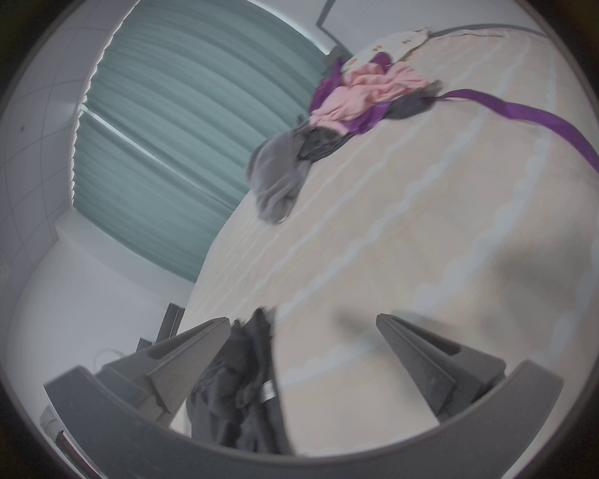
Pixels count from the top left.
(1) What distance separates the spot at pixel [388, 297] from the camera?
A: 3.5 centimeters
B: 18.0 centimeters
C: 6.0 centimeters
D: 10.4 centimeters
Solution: D: 10.4 centimeters
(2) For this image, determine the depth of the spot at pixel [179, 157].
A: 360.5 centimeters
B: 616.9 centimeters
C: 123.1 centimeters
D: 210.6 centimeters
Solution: C: 123.1 centimeters
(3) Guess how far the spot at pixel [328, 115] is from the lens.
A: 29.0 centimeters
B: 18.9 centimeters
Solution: A: 29.0 centimeters
